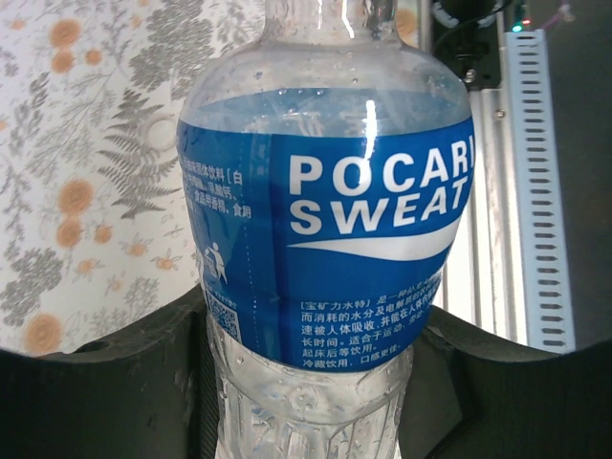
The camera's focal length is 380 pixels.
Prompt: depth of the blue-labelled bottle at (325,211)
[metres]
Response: Close to 0.057 metres.

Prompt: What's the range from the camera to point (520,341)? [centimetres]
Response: Around 33.9 centimetres.

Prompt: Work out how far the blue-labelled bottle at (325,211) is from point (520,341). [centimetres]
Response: Somewhere around 35.9 centimetres.

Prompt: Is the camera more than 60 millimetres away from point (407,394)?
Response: Yes.

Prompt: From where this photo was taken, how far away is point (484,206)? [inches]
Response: Close to 14.5 inches.

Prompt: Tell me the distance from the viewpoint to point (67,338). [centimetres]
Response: 37.5 centimetres, roughly.

